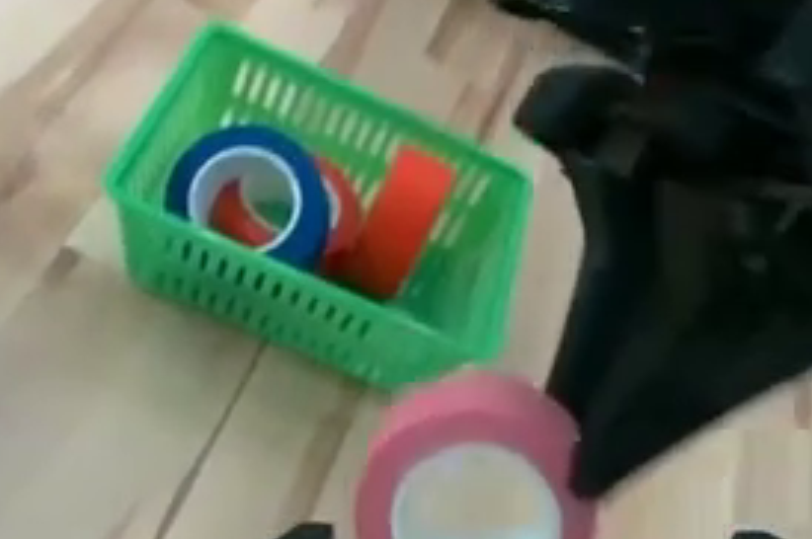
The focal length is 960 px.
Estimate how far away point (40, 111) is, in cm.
44.7
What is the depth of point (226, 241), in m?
0.362
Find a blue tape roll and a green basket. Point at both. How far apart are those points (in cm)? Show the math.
Blue tape roll: pixel (244, 155), depth ~ 39.0 cm
Green basket: pixel (395, 345), depth ~ 38.9 cm
Difference across the image ~ 9.9 cm
Depth difference = 39.0 - 38.9 = 0.1 cm
Total distance = sqrt(difference across the image**2 + depth difference**2) = sqrt(9.9**2 + 0.1**2) = 9.9 cm
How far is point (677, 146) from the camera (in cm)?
21.8
